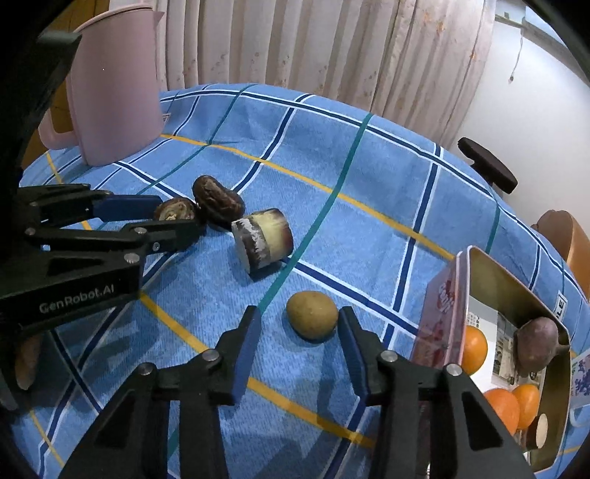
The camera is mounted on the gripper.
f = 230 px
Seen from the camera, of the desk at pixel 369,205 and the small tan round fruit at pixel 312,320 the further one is the desk.
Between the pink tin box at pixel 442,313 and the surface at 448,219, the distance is 9 cm.
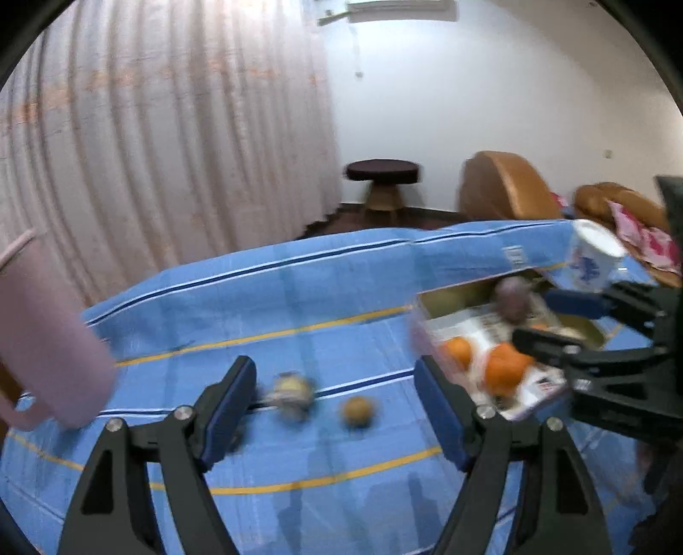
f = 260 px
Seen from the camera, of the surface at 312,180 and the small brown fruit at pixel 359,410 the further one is the surface at 312,180.
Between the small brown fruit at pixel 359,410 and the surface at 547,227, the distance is 42 cm.
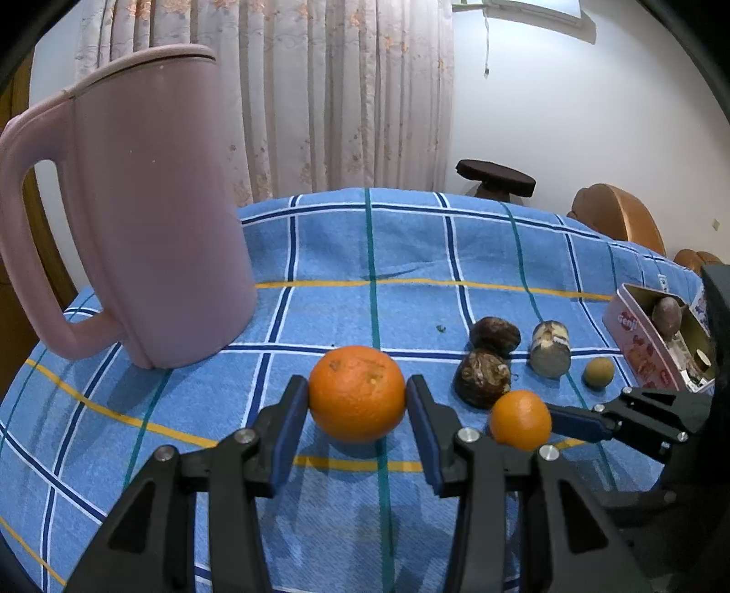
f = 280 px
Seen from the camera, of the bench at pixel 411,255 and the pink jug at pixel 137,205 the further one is the bench.
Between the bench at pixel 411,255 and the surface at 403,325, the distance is 8 cm.
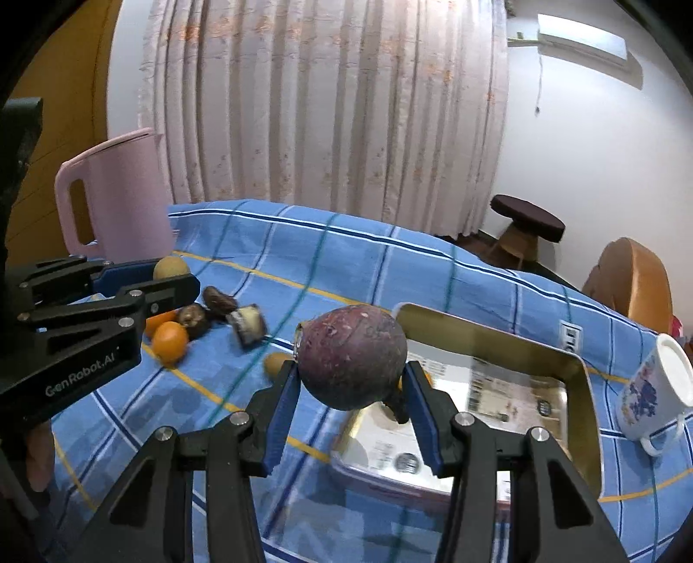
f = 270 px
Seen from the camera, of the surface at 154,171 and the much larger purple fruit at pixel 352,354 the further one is the surface at 154,171.
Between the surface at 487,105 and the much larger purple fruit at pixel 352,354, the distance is 222 cm.
